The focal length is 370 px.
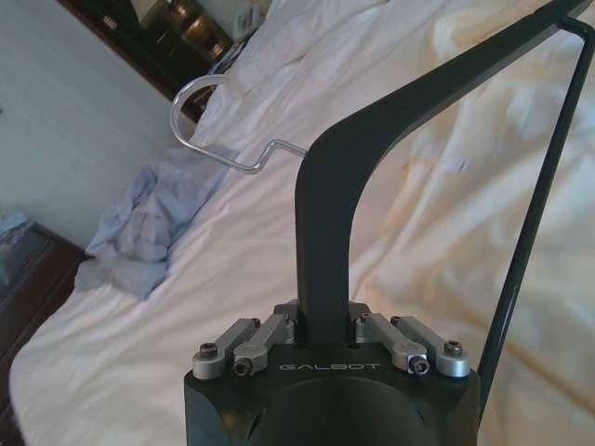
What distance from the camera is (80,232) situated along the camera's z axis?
2823 mm

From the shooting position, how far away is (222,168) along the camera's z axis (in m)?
0.808

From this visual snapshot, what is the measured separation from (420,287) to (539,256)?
3.36 inches

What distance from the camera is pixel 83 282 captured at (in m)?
1.031

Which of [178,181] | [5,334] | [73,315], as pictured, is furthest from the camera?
[5,334]

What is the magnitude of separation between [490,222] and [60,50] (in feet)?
11.532

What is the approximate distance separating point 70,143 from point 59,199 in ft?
1.460

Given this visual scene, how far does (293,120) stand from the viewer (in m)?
0.714

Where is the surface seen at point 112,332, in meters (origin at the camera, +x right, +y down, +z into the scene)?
(-0.361, 0.200, 0.704)

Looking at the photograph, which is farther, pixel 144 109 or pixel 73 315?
pixel 144 109

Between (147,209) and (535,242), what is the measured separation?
67.3 cm

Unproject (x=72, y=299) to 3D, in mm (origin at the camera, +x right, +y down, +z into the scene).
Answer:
(-677, 211, 1081)

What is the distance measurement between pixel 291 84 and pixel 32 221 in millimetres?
2138

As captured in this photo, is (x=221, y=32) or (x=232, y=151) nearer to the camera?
(x=232, y=151)

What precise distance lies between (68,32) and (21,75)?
52.1 cm

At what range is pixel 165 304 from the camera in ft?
1.983

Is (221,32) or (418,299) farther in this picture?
(221,32)

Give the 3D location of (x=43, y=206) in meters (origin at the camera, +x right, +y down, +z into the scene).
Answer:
(-1.893, -0.163, 2.680)

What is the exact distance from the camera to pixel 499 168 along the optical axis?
0.279 m

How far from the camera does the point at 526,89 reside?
0.319 metres

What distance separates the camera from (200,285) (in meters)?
0.549

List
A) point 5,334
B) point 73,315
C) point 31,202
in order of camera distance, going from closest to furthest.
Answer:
1. point 73,315
2. point 5,334
3. point 31,202

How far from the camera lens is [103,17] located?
288.1cm
